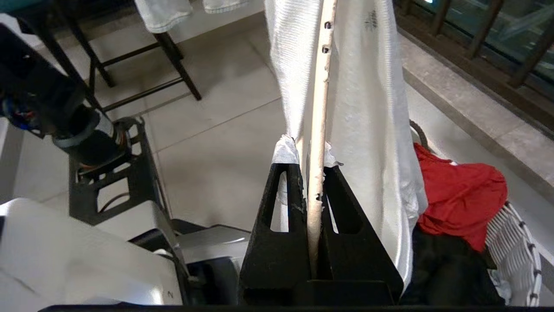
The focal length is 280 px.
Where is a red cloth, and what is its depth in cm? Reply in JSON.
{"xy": [466, 190], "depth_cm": 47.7}
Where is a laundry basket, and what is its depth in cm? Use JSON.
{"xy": [510, 241], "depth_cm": 48.9}
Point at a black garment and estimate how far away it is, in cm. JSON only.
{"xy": [451, 280], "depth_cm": 44.7}
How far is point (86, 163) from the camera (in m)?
0.525
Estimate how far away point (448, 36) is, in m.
0.771
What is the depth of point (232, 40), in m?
1.579
